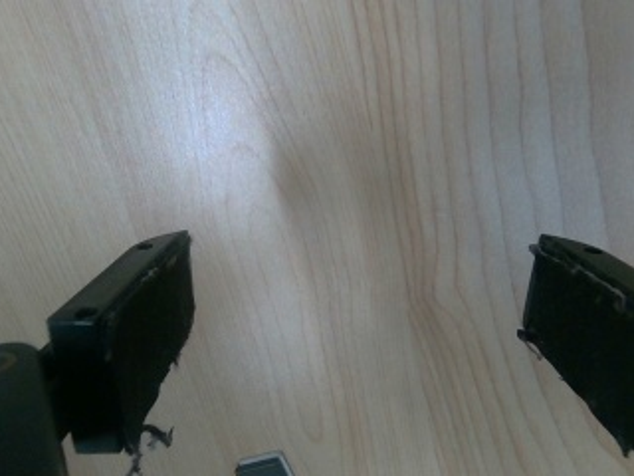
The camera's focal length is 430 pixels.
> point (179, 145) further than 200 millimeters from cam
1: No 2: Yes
1
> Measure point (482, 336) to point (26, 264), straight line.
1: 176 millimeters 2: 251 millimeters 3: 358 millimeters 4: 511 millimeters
1
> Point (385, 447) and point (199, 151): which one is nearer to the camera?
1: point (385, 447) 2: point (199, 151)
2
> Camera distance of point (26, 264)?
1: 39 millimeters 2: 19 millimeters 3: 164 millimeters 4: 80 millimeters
3
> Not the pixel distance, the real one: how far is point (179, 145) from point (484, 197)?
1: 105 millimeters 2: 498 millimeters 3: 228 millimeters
1
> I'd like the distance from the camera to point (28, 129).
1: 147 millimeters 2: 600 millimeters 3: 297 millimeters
1
